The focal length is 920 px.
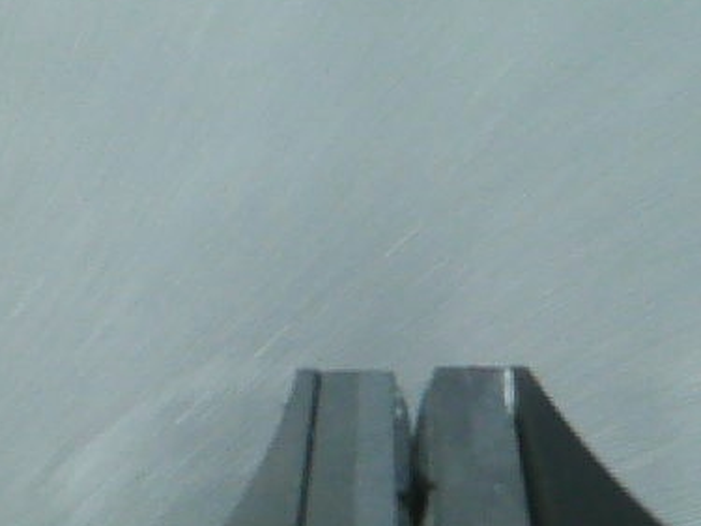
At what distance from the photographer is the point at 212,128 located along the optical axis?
353 mm

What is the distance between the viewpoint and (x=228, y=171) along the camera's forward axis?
0.34m

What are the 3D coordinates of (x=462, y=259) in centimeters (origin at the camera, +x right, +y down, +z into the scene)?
(3.8, -0.1, 31.2)

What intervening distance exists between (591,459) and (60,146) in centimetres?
29.4

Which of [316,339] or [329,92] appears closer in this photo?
[316,339]

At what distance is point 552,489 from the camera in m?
0.09

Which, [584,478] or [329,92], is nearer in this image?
[584,478]

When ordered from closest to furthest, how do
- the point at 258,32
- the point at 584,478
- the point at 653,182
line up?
the point at 584,478 → the point at 653,182 → the point at 258,32

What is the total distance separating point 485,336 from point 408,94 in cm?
11.1

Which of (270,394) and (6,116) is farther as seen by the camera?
(6,116)

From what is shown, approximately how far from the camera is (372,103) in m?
0.36

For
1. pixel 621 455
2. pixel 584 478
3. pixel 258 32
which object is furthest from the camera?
pixel 258 32

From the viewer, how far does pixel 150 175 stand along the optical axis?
0.34 meters

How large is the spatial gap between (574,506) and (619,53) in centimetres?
31.4

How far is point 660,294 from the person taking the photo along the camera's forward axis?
11.81 inches

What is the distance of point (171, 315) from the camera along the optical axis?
1.005 ft

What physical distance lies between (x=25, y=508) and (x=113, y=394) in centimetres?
3.9

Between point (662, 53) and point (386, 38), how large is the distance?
0.11 metres

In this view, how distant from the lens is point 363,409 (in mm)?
119

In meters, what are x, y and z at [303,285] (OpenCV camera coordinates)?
(-0.015, 0.007, 0.311)

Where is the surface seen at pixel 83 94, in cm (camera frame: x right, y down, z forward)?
(-10.4, -6.6, 36.5)

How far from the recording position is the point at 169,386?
0.958 feet

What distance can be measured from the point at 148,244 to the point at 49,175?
0.05 m
